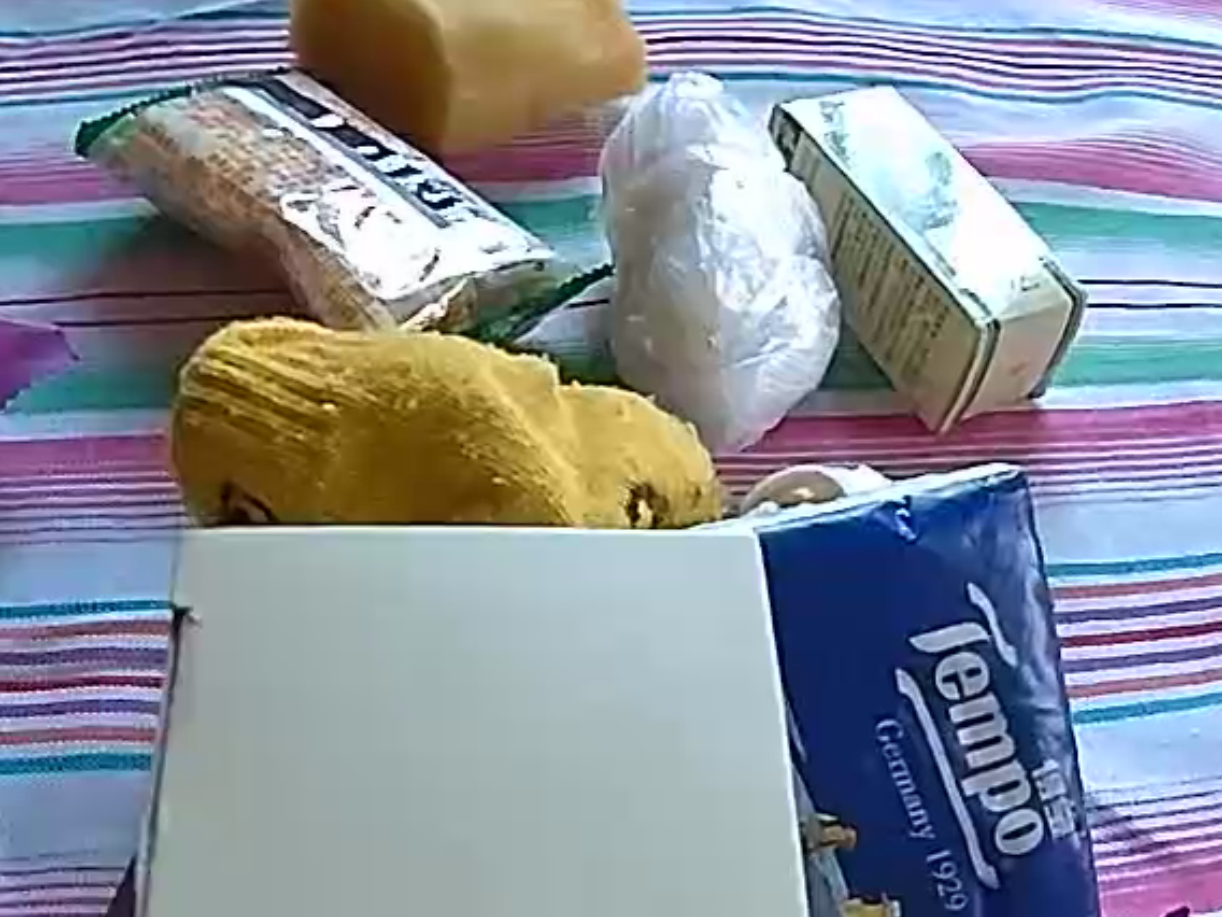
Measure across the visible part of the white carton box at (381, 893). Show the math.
Physical span ≈ 4.8 cm
Opposite edges: (140, 897), (804, 888)
Apparent span = sqrt((804 - 140)^2 + (897 - 888)^2) = 664 px
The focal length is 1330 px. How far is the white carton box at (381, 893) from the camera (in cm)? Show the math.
Depth = focal length * physical span / apparent span = 1330 * 4.8 / 664 = 9.6 cm
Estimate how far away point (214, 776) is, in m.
0.096
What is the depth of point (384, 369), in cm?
18.0
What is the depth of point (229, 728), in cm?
9.9
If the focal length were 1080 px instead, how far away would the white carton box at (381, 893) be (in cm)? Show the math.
Depth = focal length * physical span / apparent span = 1080 * 4.8 / 664 = 7.8 cm
